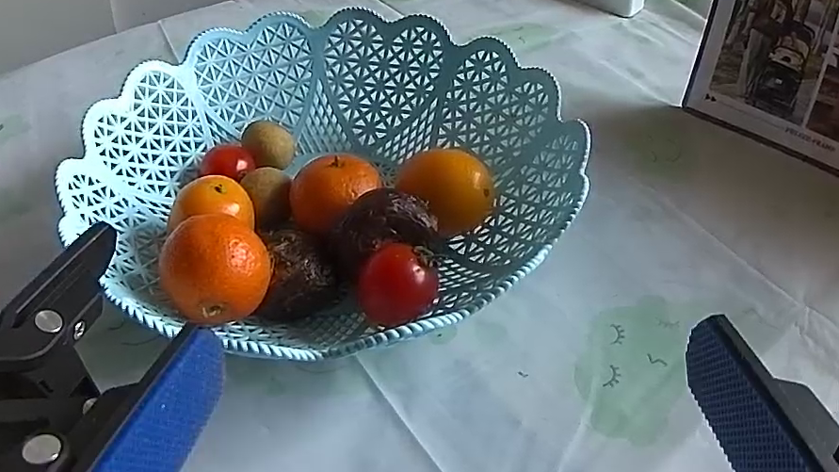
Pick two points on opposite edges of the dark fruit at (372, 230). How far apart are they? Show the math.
True span ≈ 4.0 cm
Edge pixels: (330, 249), (428, 207)
Span in pixels = √((428 − 330)² + (249 − 207)²) = 107 px
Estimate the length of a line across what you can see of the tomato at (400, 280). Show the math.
True span ≈ 3.0 cm
Edge pixels: (365, 316), (427, 254)
Span in pixels = √((427 − 365)² + (316 − 254)²) = 88 px
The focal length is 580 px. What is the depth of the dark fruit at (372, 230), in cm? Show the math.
Distance from the camera = focal length × true span ÷ span in pixels = 580 × 4.0 ÷ 107 = 21.7 cm
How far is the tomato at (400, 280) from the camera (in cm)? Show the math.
Distance from the camera = focal length × true span ÷ span in pixels = 580 × 3.0 ÷ 88 = 19.8 cm
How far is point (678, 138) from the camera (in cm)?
33.2
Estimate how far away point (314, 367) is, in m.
0.198
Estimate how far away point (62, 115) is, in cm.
31.1
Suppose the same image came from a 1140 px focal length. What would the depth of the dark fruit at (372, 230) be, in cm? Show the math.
Distance from the camera = focal length × true span ÷ span in pixels = 1140 × 4.0 ÷ 107 = 42.6 cm
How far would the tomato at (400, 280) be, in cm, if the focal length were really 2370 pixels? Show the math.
Distance from the camera = focal length × true span ÷ span in pixels = 2370 × 3.0 ÷ 88 = 80.8 cm
